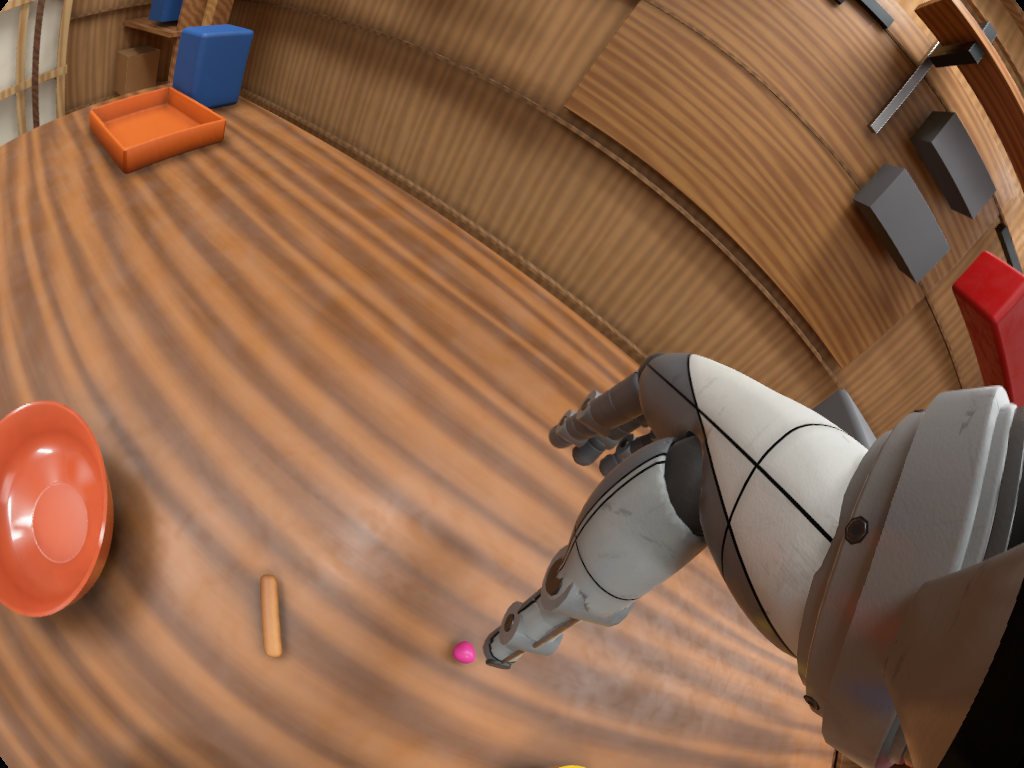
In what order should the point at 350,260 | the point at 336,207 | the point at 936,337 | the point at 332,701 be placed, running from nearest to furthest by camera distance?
the point at 332,701, the point at 350,260, the point at 336,207, the point at 936,337

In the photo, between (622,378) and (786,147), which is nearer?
(622,378)

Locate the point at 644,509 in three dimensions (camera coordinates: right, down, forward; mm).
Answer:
(30, 28, 79)

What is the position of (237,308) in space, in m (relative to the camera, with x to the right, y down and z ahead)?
(-0.277, -0.076, 0.311)

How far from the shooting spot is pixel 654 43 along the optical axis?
2.385 ft

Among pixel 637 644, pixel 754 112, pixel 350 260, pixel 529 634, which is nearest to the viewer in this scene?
pixel 529 634

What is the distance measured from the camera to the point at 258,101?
50.07 inches

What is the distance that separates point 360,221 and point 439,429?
33.4cm

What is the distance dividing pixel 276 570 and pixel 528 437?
279 millimetres

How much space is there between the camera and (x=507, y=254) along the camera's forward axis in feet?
4.515

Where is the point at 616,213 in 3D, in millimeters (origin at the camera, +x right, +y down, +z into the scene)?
(342, -559, 1134)

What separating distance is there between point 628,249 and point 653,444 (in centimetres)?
125.1

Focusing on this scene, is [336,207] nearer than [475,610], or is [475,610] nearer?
[475,610]

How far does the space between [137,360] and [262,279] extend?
0.165 meters

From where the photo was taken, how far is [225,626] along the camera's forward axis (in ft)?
0.561

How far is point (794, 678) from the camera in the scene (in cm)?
37.1

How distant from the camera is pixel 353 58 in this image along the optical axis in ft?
3.427

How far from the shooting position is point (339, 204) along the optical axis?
0.481 m

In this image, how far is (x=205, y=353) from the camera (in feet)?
0.885

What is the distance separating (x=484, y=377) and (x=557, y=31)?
1.164 meters

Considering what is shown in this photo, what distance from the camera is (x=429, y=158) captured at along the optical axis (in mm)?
1241

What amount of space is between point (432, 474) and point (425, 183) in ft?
4.361

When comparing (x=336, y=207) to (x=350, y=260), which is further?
(x=336, y=207)
